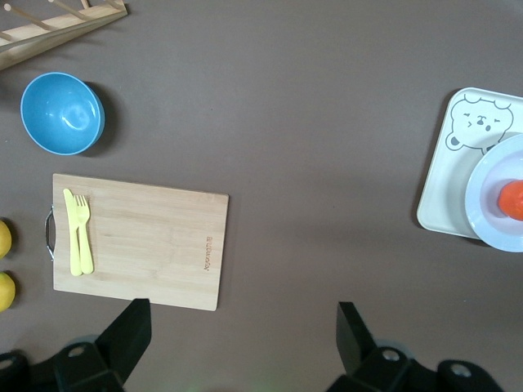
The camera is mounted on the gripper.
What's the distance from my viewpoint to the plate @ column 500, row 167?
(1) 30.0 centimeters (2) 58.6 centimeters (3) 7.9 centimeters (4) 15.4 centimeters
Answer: 2
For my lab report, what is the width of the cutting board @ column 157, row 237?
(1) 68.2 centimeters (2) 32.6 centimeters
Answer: 2
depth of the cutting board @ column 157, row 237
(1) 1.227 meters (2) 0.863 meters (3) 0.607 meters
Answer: 3
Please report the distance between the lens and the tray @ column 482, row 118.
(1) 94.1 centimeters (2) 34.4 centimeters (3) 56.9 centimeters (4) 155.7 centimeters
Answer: 3
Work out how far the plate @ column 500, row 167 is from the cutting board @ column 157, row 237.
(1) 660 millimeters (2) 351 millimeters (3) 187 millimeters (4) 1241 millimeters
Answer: 1
